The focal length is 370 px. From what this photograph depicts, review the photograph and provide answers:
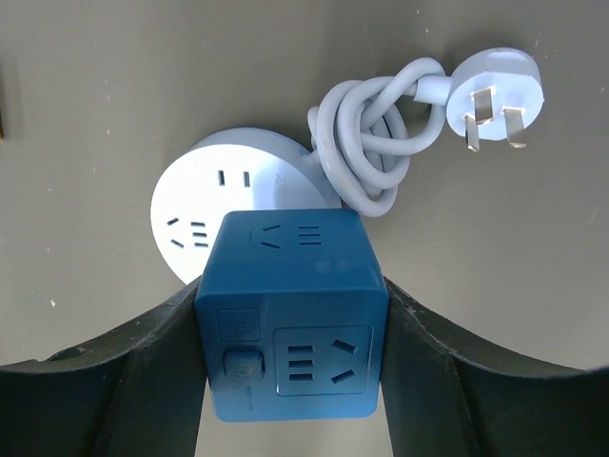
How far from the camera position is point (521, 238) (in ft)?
0.67

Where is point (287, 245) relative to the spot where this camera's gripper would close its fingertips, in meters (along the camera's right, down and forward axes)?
(-0.002, -0.015, -0.020)

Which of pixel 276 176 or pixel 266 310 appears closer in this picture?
pixel 266 310

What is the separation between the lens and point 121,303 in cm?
27.3

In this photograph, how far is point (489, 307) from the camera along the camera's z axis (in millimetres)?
228

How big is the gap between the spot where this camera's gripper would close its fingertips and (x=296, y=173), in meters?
0.05

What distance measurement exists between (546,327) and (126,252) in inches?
10.81

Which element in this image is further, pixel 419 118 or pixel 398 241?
pixel 398 241

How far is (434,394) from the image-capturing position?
0.08m

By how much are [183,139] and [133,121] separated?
29 mm

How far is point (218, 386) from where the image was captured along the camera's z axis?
0.12 m

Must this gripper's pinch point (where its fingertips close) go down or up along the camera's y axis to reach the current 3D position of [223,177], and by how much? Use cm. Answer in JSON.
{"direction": "up", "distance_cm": 4.6}

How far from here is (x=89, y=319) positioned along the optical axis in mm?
286

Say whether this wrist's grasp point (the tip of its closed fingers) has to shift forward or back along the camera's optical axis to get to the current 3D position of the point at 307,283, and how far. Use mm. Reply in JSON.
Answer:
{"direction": "back", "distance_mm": 38}

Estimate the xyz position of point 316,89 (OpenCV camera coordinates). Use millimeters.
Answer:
(6, -70, 182)

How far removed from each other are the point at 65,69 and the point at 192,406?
0.19m

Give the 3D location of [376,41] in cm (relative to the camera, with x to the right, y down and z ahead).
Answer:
(3.3, -8.7, 16.9)

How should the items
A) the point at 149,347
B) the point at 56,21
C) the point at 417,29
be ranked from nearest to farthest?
the point at 149,347 < the point at 417,29 < the point at 56,21

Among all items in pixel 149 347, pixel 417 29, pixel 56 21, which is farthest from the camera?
pixel 56 21

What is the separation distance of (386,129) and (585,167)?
3.97 inches

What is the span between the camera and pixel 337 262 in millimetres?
120

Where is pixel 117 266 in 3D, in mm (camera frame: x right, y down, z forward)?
(-129, 24, 256)

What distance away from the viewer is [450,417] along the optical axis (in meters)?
0.07

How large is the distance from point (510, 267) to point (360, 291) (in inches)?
5.73

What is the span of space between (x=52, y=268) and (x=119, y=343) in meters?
0.23

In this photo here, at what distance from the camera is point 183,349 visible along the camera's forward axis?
0.10 meters

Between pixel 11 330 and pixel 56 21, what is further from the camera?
pixel 11 330
